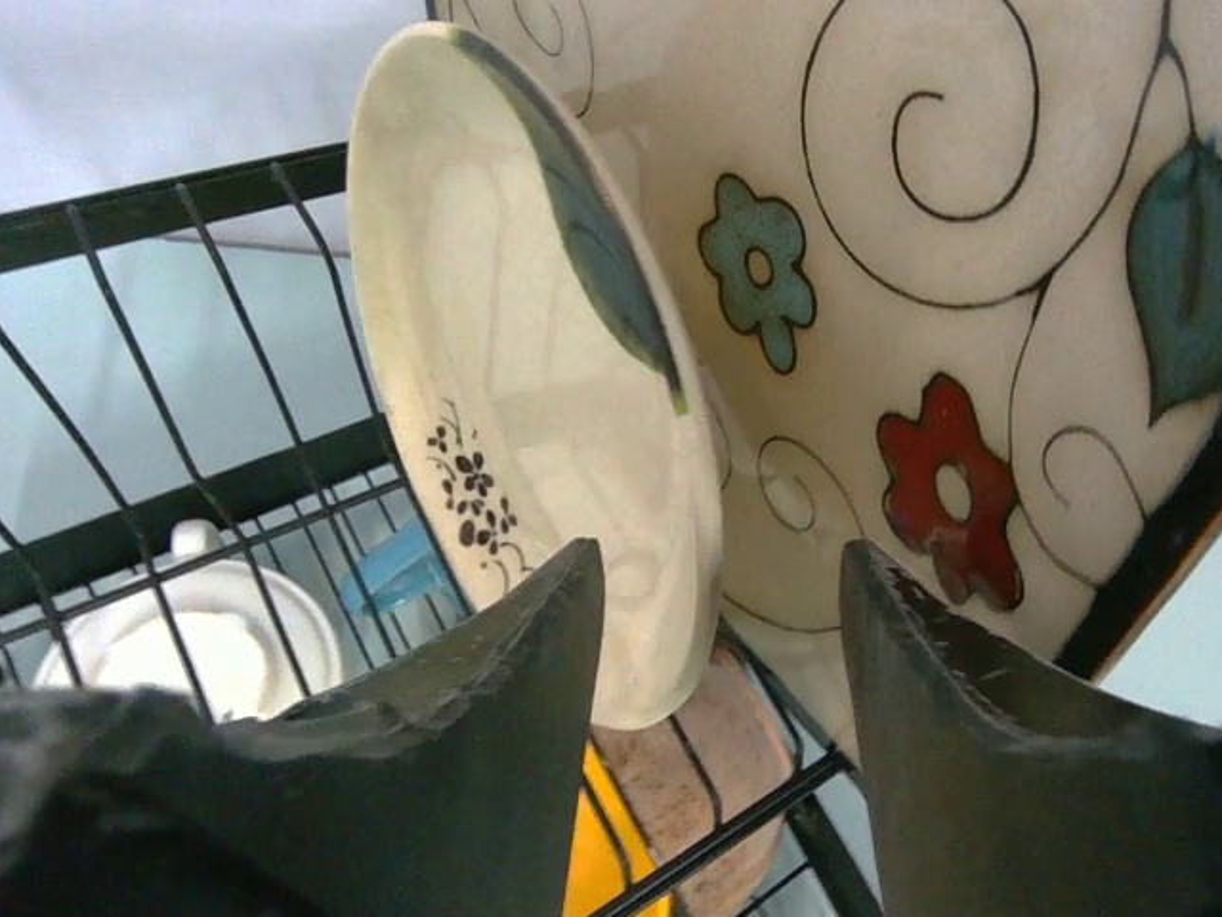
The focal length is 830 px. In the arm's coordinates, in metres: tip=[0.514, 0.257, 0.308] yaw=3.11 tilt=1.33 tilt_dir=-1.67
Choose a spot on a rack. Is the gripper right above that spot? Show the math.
Rack: pixel (302, 501)
Where the gripper would land: (584, 742)
Error right in the picture ≈ -0.144 m
Error up in the picture ≈ 0.104 m
Picture right, in the arm's axes = (cos(yaw), sin(yaw)) = (cos(3.11), sin(3.11)) = (-1.000, 0.032)
Picture up, in the arm's axes = (-sin(yaw), cos(yaw)) = (-0.032, -1.000)
Move = error right × picture right + error up × picture up = -0.144 × (-1.000, 0.032) + 0.104 × (-0.032, -1.000) = (0.141, -0.109) m
Target = tip + move = (0.514, 0.257) + (0.141, -0.109) = (0.655, 0.148) m
Length of the move = √(0.141² + (-0.109)²) = 0.178 m
Lined up (within 0.02 m)? 0.178 ≥ 0.02, so no
